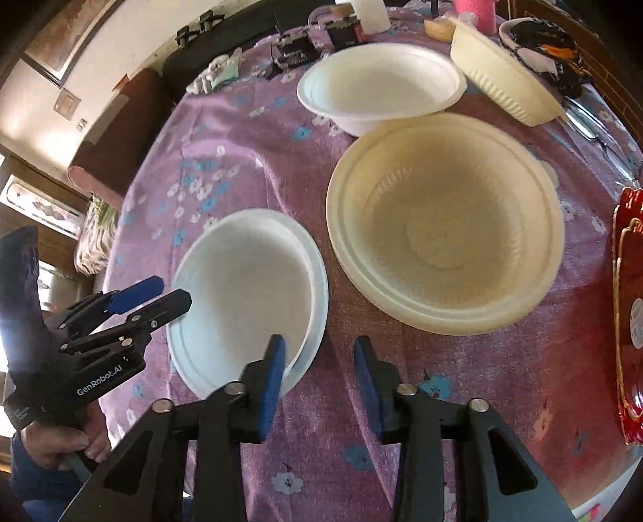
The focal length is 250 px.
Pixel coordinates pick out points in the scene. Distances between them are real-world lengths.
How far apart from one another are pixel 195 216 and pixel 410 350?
26.0cm

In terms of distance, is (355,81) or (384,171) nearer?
(384,171)

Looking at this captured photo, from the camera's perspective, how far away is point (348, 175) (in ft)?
0.475

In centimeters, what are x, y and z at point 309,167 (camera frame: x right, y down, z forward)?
(-0.7, -10.1, 21.1)

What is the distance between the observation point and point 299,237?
142mm

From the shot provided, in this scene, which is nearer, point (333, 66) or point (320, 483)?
point (320, 483)

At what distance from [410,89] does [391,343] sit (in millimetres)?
256

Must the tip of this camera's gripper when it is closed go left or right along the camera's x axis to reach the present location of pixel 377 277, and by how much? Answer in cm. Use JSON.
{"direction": "right", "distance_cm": 2.9}

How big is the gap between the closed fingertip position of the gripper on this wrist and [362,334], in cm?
3.7

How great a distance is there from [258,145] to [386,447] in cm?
29.7

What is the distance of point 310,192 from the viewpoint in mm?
200

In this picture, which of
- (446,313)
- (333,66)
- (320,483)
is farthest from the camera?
(333,66)

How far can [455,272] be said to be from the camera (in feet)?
0.477

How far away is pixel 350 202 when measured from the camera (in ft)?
0.482

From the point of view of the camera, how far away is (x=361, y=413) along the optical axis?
13.9cm

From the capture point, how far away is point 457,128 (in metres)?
0.127

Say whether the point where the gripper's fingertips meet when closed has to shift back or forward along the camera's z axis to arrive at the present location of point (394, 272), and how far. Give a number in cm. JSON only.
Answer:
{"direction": "forward", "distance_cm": 2.6}

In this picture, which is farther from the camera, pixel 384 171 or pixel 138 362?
pixel 384 171

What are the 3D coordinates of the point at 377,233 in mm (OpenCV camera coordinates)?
(41, -30, 164)

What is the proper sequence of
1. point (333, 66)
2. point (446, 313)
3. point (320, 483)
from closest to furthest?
point (446, 313)
point (320, 483)
point (333, 66)

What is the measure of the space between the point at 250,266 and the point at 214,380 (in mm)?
87

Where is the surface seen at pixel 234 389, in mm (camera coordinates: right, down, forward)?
(-29, 40, 77)

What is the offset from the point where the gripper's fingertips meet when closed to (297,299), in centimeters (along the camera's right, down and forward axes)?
(-1.5, -2.2, 3.4)

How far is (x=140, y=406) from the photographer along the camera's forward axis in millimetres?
209

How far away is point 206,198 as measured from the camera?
0.262m

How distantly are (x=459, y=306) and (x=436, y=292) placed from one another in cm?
1.8

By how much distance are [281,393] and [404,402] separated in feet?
0.229
